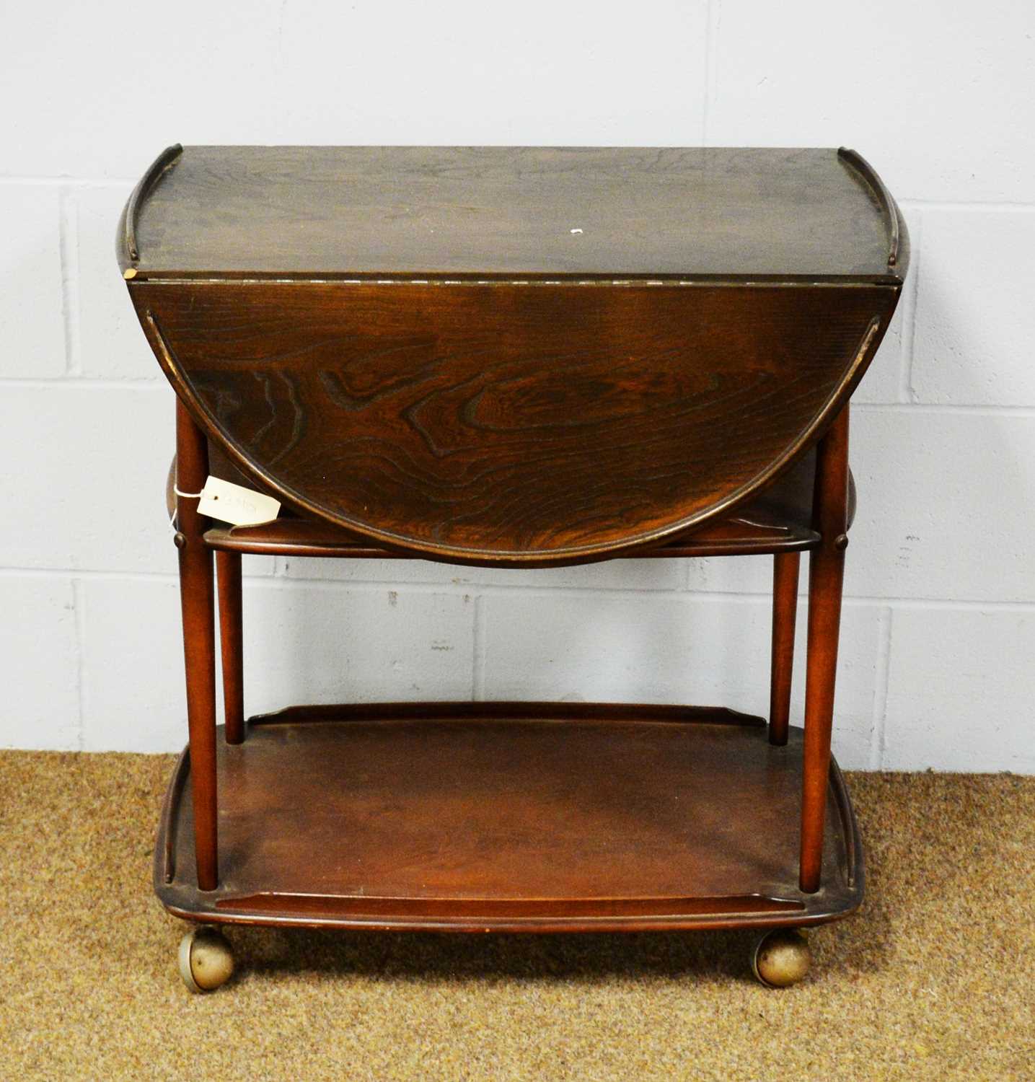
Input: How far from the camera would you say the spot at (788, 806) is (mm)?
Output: It's about 2185 mm away.
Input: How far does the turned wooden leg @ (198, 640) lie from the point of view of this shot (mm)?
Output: 1951 mm, roughly.
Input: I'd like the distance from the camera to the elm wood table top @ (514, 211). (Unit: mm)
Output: The depth is 1951 mm.
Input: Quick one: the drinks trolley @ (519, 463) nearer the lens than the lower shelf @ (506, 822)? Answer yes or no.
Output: yes
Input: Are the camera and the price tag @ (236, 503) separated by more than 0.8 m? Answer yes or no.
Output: yes
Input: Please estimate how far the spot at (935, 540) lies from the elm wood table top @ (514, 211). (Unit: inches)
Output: About 29.5 in.
